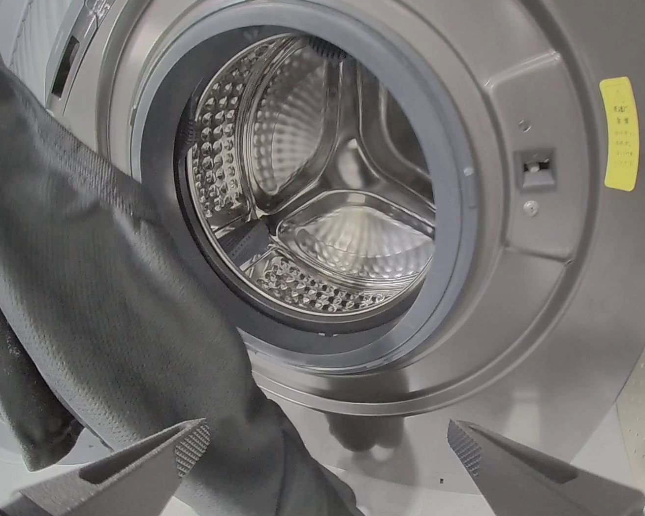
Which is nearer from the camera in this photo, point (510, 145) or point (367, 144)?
point (510, 145)

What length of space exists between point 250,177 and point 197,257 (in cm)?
28.5

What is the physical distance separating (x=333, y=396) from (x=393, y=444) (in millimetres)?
104

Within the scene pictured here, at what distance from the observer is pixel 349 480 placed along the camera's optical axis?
36.1 cm

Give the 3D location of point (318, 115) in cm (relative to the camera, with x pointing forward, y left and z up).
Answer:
(42.1, 0.7, 24.7)

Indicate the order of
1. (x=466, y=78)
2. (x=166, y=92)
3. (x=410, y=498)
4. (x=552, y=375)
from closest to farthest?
(x=466, y=78), (x=552, y=375), (x=166, y=92), (x=410, y=498)

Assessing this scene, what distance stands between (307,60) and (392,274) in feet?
1.366

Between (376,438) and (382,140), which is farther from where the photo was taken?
(382,140)

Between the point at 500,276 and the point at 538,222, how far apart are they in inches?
1.54

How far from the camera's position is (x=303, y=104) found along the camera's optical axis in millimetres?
428

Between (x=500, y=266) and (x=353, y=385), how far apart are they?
0.609ft

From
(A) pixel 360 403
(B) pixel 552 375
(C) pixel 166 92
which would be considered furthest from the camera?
(A) pixel 360 403

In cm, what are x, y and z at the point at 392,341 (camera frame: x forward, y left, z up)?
(19.3, -5.6, -6.6)

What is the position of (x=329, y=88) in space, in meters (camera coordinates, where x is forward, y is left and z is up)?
(0.397, -0.011, 0.286)

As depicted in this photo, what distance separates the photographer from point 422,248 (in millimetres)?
459

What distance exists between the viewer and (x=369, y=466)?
12.70 inches

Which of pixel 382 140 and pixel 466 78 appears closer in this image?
pixel 466 78

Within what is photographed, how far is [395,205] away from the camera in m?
0.440

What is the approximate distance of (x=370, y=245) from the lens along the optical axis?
0.495m

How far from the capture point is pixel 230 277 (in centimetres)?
34.3

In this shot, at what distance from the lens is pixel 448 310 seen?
15.9 cm

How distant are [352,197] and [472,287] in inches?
13.69

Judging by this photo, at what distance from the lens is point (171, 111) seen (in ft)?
0.703
